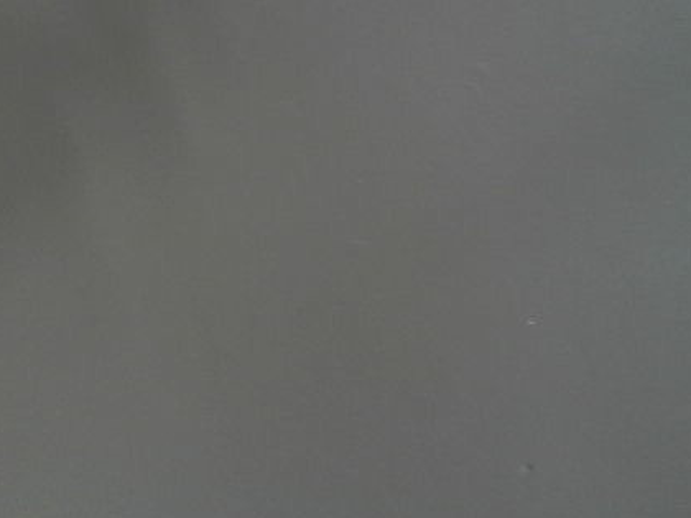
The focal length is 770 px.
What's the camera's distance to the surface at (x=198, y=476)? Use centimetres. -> Roughly 37.5cm from the viewpoint.
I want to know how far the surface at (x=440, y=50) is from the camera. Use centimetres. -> Around 36.1cm.
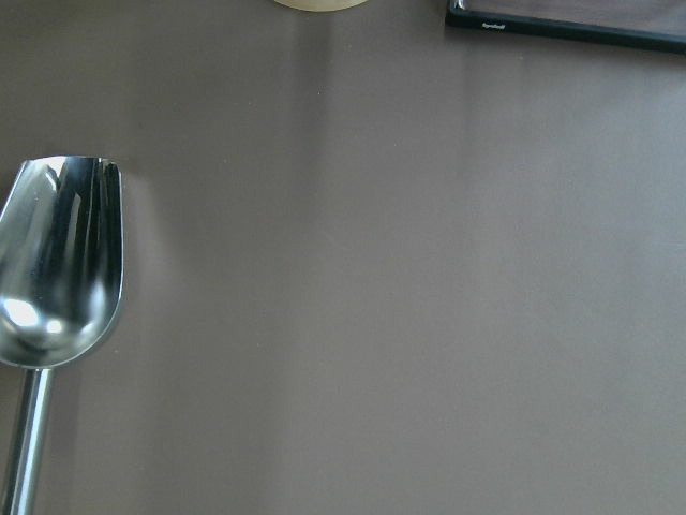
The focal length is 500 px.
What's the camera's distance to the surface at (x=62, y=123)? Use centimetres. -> Roughly 36.0cm from the viewpoint.
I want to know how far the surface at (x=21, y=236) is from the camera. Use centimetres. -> Around 34.0cm.
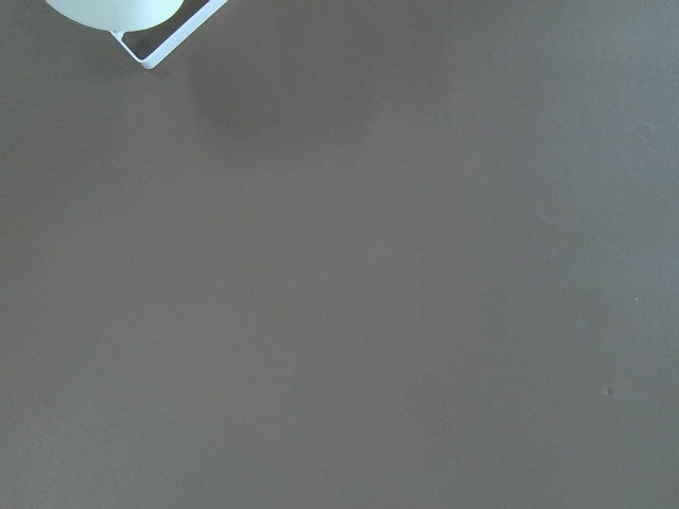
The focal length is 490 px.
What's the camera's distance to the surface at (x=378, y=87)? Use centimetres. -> Roughly 34.4cm from the viewpoint.
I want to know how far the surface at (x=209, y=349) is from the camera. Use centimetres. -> Around 34.6cm.
